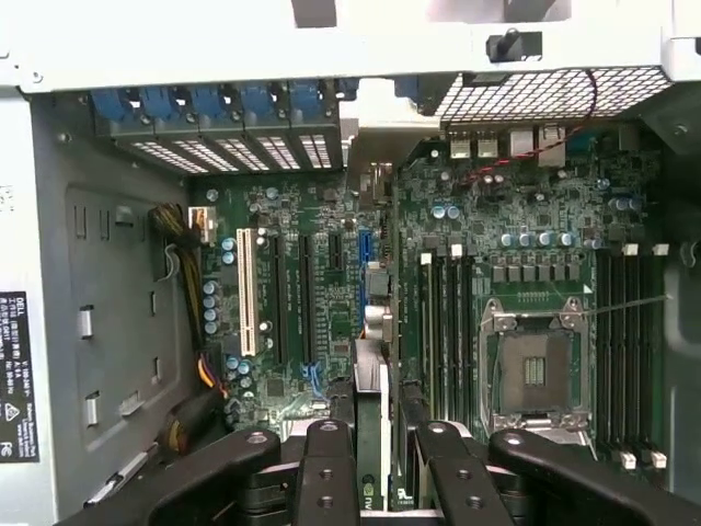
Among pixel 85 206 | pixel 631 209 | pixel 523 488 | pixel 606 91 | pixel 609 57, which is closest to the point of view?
pixel 523 488

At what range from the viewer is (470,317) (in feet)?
0.976

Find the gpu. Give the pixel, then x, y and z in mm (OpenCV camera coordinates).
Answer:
(370, 378), at (7, 36, 141)

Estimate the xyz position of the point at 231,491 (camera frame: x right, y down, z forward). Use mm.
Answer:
(-25, 48, 92)

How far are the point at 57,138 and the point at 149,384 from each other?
5.37 inches

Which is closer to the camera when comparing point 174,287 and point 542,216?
point 174,287

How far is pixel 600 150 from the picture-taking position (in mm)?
295

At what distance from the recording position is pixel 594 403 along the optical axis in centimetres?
30.3

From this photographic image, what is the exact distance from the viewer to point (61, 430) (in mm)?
166

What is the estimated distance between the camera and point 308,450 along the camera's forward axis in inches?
3.71

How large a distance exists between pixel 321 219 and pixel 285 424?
14.6 centimetres

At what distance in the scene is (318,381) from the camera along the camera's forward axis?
30.3 cm

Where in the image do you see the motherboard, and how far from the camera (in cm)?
(548, 230), 29.8 cm

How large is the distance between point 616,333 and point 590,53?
0.707ft

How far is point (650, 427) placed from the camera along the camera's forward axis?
0.987 feet

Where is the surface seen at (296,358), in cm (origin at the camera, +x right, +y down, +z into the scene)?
(-3.7, 6.4, 30.3)

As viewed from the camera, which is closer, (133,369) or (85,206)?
(85,206)

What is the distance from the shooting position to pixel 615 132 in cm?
27.6

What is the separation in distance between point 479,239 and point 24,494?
0.901ft
